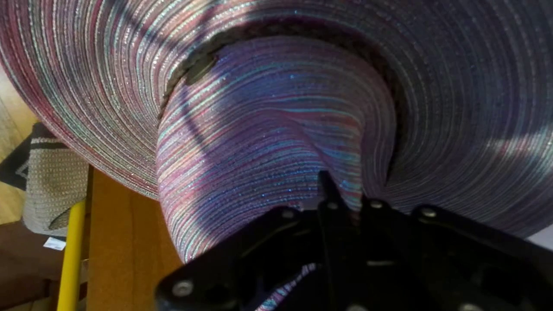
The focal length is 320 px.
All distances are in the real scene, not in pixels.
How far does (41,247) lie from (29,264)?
15.8cm

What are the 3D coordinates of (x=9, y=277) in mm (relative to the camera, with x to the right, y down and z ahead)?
(-1678, 742, 1974)

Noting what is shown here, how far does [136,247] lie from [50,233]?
4.670 ft

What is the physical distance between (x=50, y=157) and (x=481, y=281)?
5.846 feet

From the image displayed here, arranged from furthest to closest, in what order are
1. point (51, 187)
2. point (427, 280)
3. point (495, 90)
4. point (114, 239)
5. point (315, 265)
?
1. point (51, 187)
2. point (114, 239)
3. point (495, 90)
4. point (315, 265)
5. point (427, 280)

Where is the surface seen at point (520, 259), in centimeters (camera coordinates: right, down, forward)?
(7.2, 3.0, 9.5)

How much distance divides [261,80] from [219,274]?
10.8cm

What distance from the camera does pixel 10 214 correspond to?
1736 mm

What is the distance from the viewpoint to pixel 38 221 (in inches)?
59.22

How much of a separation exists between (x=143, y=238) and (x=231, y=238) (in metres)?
0.610

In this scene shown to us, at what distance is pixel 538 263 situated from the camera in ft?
0.305

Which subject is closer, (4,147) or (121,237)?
(121,237)

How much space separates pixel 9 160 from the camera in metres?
1.551

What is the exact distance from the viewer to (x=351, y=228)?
0.347 feet

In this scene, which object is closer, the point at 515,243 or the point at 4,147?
the point at 515,243

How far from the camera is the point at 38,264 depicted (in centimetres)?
200.6

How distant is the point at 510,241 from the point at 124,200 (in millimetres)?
746

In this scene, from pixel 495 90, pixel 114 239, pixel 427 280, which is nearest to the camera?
pixel 427 280

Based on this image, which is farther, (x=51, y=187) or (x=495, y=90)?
(x=51, y=187)

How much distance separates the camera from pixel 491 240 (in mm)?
103

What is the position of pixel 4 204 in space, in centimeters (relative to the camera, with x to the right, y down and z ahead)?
(-146.4, 25.1, 169.3)

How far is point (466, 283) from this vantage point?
0.077 m

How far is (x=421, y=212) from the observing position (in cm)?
12.0
